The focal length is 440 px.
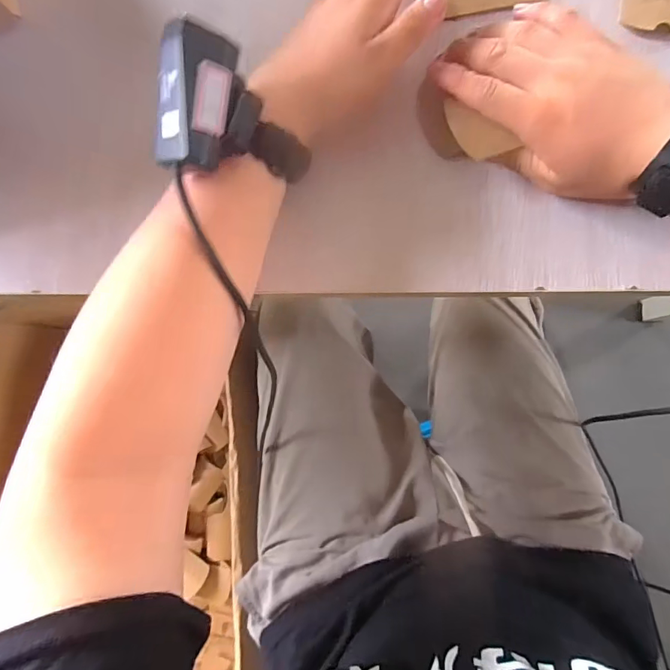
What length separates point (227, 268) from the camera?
26.2 cm

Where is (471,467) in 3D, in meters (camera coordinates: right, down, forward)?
(0.153, 0.148, 0.482)

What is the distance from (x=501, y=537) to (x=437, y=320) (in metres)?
0.269

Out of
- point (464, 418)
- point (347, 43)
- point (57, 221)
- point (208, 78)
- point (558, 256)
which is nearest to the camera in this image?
point (208, 78)

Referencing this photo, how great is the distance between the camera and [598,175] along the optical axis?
25.4 cm

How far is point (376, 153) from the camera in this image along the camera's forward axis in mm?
311

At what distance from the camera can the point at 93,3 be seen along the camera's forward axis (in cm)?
35.0

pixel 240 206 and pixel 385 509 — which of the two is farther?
pixel 385 509

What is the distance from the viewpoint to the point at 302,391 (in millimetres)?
508

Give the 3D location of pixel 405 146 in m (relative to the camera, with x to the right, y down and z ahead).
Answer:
(0.052, -0.137, 0.310)

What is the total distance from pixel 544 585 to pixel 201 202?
430 mm

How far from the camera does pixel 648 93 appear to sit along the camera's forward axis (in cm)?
23.4

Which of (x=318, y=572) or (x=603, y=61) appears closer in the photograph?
(x=603, y=61)

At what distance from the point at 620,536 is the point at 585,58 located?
446mm

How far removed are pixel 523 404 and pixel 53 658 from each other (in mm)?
435

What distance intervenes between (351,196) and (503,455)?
0.327 metres

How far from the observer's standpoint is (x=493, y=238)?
11.83 inches

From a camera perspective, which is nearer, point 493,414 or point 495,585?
point 495,585

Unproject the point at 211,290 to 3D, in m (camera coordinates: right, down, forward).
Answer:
(-0.068, -0.025, 0.252)

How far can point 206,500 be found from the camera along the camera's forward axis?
0.768 meters

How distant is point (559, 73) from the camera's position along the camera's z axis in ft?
0.811

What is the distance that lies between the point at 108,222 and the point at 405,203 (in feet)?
0.720

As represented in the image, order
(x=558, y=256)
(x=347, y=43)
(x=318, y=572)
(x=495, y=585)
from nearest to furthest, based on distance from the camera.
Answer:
(x=347, y=43), (x=558, y=256), (x=495, y=585), (x=318, y=572)
